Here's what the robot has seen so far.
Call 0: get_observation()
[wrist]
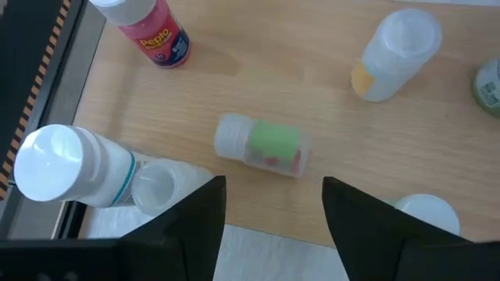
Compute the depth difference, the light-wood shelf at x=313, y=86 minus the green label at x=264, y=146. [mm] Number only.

31

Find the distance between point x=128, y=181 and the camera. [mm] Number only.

145

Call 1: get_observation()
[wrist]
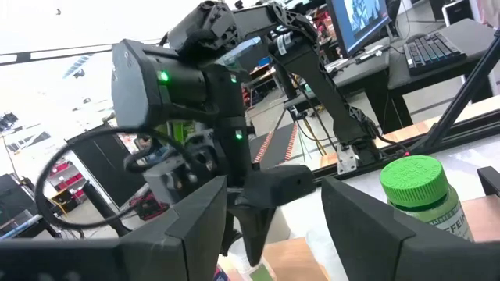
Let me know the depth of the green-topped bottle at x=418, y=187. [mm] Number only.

184

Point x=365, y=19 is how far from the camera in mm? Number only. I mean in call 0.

210

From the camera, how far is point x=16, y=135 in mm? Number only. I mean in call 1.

3741

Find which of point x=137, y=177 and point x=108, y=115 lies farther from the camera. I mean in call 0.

point x=108, y=115

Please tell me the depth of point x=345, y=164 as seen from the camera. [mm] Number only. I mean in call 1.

688

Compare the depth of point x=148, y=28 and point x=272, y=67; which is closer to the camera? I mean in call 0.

point x=148, y=28

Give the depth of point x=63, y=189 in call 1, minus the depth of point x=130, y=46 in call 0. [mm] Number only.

3984

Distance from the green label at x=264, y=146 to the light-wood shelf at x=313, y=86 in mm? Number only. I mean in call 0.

71

